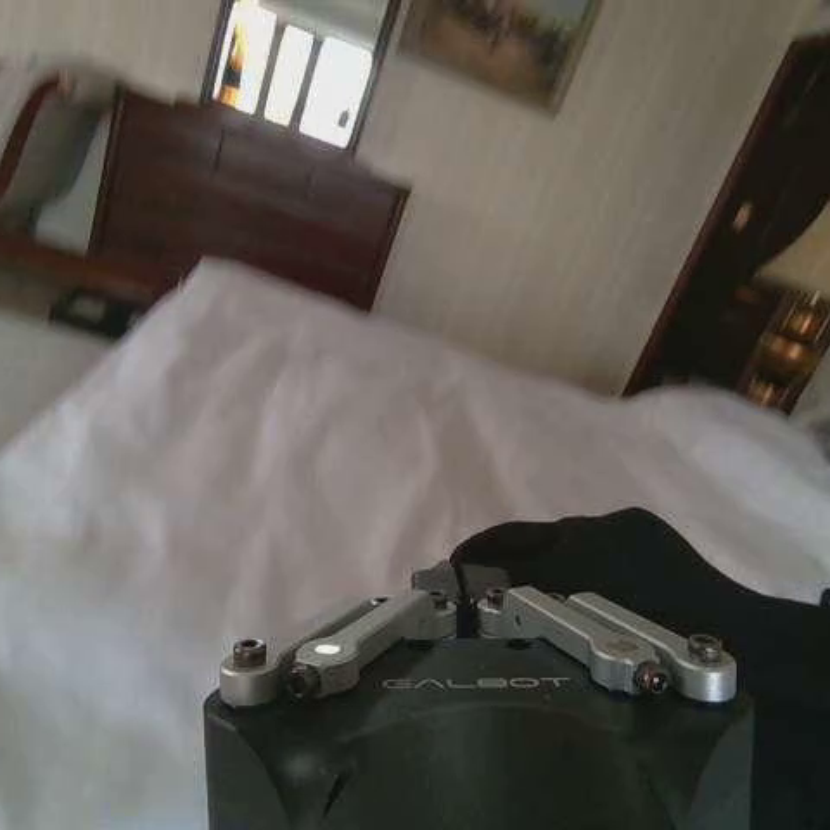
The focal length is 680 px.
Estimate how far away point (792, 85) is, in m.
3.083
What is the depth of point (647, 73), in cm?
313.6
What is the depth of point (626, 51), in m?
3.086
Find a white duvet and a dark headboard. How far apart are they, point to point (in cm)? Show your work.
White duvet: pixel (279, 450), depth: about 73.9 cm
Dark headboard: pixel (201, 180), depth: about 260.9 cm
Offset in the image plane: about 118.8 cm
Depth offset = 260.9 - 73.9 = 187.0 cm
Straight-line distance = sqrt(offset in the image plane^2 + depth offset^2) = sqrt(118.8^2 + 187.0^2) = 221.5 cm
